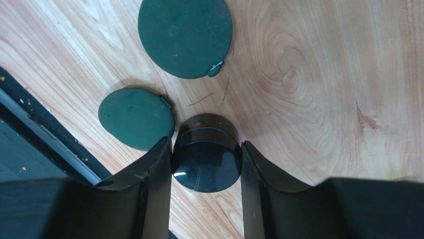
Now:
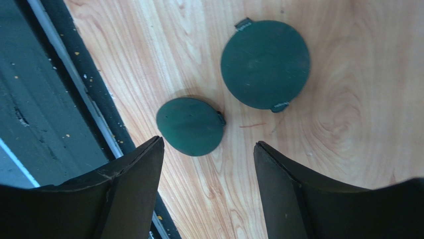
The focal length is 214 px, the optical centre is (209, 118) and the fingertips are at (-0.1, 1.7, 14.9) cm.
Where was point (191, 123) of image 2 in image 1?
[135, 115]
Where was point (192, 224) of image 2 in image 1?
[185, 223]
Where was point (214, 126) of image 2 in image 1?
[160, 111]
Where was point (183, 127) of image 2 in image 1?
[129, 122]
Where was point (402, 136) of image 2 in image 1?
[352, 65]
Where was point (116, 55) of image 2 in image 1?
[36, 66]
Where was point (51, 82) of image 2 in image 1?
out of view
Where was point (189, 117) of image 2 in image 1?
[131, 109]
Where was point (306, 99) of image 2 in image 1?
[242, 53]
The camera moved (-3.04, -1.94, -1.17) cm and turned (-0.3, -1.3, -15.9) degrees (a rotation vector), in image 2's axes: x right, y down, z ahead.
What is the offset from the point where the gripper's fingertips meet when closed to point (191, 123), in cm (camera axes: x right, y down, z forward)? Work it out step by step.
In image 1: (135, 115)
Lens distortion: small
Without the rotation = (135, 115) rotated by (0.3, 1.3, 15.9) degrees = (144, 95)
Disparity in x = 144 - 191 = -47 px
Pixels from centre = 144 - 209 = -65 px
Depth = (focal length × move right - pixels from centre × move ahead) / disparity = (214 × (-3.04) - (-65) × (-1.17)) / (-47) = (-650.56 - 76.05) / (-47) = -726.61 / (-47) = 15.5 cm
Right of the camera = (x - centre x) × depth / focal length = (191 - 209) × 15.5 / 214 = -1.3 cm
Down from the camera = (y - centre y) × depth / focal length = (123 - 118) × 15.5 / 214 = 0.4 cm
From the fingertips = (right, down, depth) - fingertips = (-1.3, 0.4, 15.5) - (-0.1, 1.7, 14.9) = (-1.2, -1.3, 0.6) cm
Between the fingers? maybe
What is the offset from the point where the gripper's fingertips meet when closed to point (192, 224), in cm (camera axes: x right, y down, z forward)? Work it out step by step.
In image 1: (185, 223)
Lens distortion: small
Without the rotation = (185, 223) rotated by (0.3, 1.3, 15.9) degrees = (162, 211)
Disparity in x = 162 - 192 = -30 px
Pixels from centre = 162 - 209 = -47 px
Depth = (focal length × move right - pixels from centre × move ahead) / disparity = (214 × (-3.04) - (-47) × (-1.17)) / (-30) = (-650.56 - 54.99) / (-30) = -705.55 / (-30) = 23.5 cm
Right of the camera = (x - centre x) × depth / focal length = (192 - 209) × 23.5 / 214 = -1.9 cm
Down from the camera = (y - centre y) × depth / focal length = (224 - 118) × 23.5 / 214 = 11.6 cm
From the fingertips = (right, down, depth) - fingertips = (-1.9, 11.6, 23.5) - (-0.1, 1.7, 14.9) = (-1.8, 9.9, 8.6) cm
Between the fingers? no
